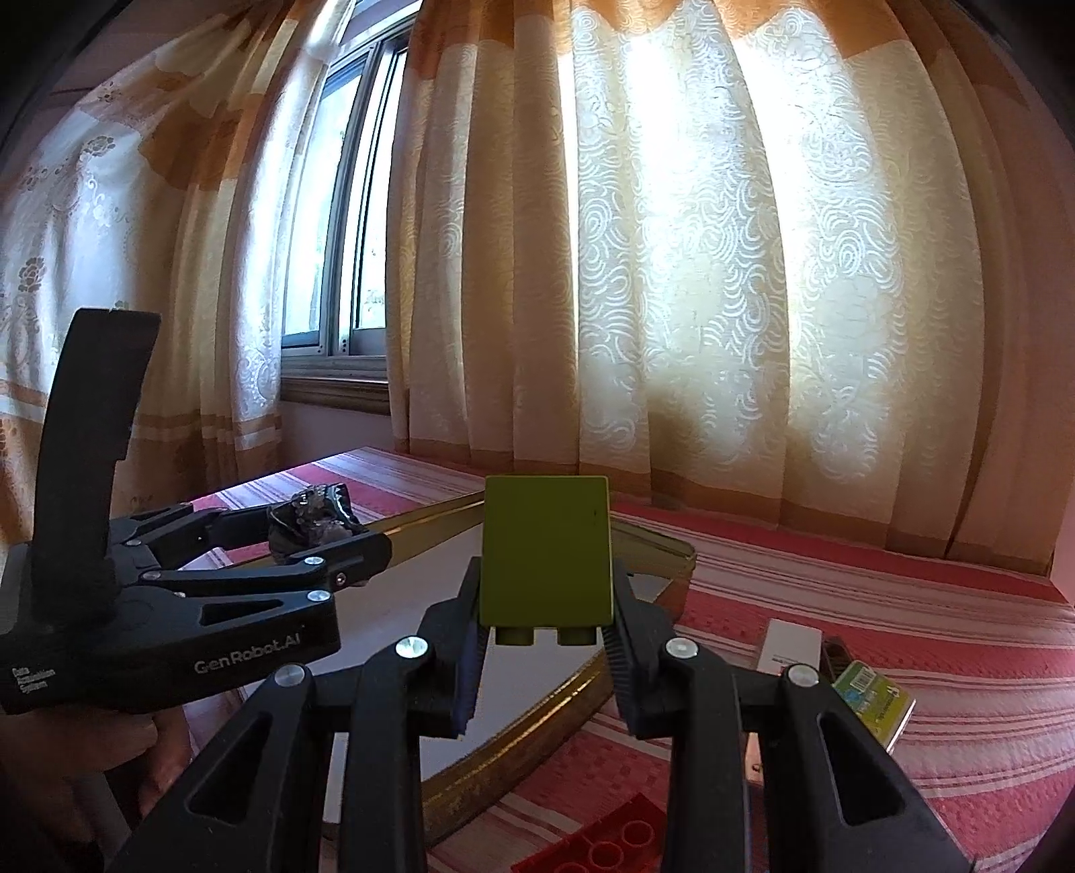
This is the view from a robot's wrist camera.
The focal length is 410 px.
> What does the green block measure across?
3.0 cm
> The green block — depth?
9.6 cm
